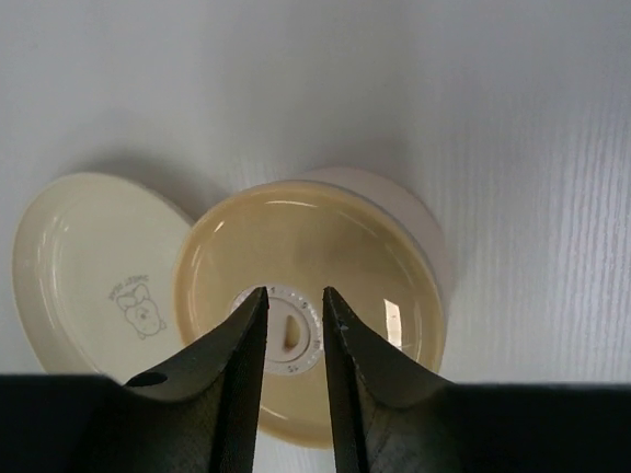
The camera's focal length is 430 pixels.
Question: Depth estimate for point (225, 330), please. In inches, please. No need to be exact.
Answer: 4 inches

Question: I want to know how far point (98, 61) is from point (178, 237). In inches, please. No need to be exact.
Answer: 5 inches

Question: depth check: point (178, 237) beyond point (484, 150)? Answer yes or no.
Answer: yes

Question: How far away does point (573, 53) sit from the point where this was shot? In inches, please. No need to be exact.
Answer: 7 inches

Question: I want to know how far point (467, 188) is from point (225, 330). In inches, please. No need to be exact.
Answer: 6 inches

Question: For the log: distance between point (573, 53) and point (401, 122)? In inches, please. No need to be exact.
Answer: 3 inches

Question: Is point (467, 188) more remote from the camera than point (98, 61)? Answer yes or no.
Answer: no

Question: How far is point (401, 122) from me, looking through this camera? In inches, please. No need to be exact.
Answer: 8 inches

